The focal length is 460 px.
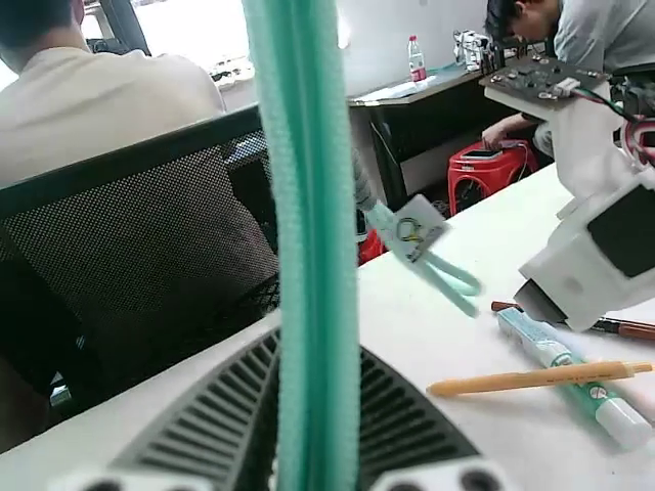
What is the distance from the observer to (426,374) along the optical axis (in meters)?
0.37

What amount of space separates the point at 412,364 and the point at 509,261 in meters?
0.16

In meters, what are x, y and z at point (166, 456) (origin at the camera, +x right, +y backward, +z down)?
(-0.030, -0.086, 0.039)

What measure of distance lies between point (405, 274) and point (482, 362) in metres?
0.18

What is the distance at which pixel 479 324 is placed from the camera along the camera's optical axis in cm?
39.8

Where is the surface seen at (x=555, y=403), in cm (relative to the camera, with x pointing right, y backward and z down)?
(14.6, -29.8, 9.9)

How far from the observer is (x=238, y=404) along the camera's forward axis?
0.10 meters

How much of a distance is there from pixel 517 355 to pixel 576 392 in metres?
0.06

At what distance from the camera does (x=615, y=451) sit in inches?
10.00

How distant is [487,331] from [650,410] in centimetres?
13.3

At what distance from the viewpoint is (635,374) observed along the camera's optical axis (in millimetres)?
292

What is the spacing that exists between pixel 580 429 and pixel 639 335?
89 mm

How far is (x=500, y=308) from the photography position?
40.0 cm

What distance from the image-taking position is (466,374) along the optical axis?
352 millimetres

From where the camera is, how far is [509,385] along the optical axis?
0.32m

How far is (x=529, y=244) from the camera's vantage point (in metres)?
0.48

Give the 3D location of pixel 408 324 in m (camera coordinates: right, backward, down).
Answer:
(0.077, -0.437, 0.072)

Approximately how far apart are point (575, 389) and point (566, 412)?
0.02 m
